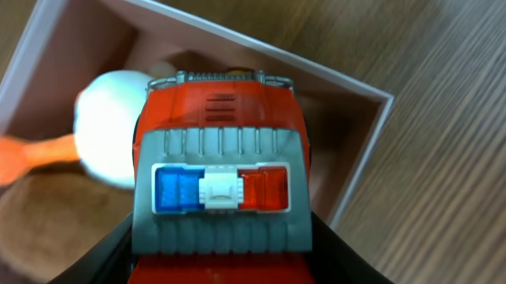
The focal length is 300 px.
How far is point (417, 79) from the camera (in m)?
0.195
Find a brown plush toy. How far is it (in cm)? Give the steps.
Position in the image: (56, 213)
Edges: (2, 260), (94, 180)
Size in pixels = √((94 - 2)² + (260 - 180)²) = 122 px
True size ≈ 6.6 cm
Distance from the camera = focal length × true size / size in pixels = 300 × 6.6 / 122 = 16.2 cm
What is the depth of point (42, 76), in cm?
18.3
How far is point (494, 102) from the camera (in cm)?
18.3
